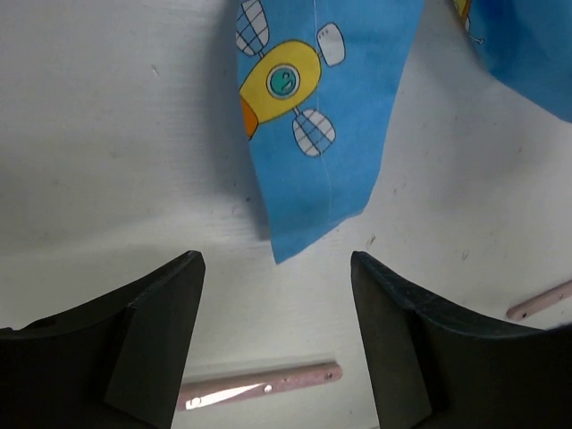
depth of the spot at pixel column 58, row 132
1: 69 millimeters
2: 287 millimeters
3: 34 millimeters
4: 141 millimeters
Answer:
4
depth of the spot at pixel column 154, row 322
1: 97 millimeters
2: 50 millimeters
3: 188 millimeters
Answer:
1
depth of the spot at pixel column 536, row 355
1: 22 millimeters
2: 12 millimeters
3: 42 millimeters
Answer:
3
